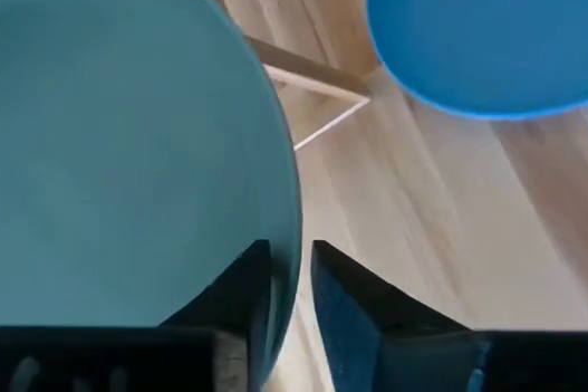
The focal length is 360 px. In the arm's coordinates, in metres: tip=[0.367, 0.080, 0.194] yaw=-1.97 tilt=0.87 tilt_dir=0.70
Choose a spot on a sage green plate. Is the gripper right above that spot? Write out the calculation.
Sage green plate: at (99, 175)
Spot straight below the gripper: (491, 222)
Offset right in the image ≈ -0.062 m
Offset up in the image ≈ 0.026 m
Image right, in the arm's axes = (cos(yaw), sin(yaw)) = (cos(-1.97), sin(-1.97)) = (-0.389, -0.921)
Image up, in the arm's axes = (-sin(yaw), cos(yaw)) = (0.921, -0.389)
Move = offset right × image right + offset up × image up = -0.062 × (-0.389, -0.921) + 0.026 × (0.921, -0.389) = (0.048, 0.047) m
New position = tip + move = (0.367, 0.080) + (0.048, 0.047) = (0.415, 0.127) m
Distance to move = √(0.048² + 0.047²) = 0.067 m
Lined up (within 0.02 m)? 0.067 ≥ 0.02, so no
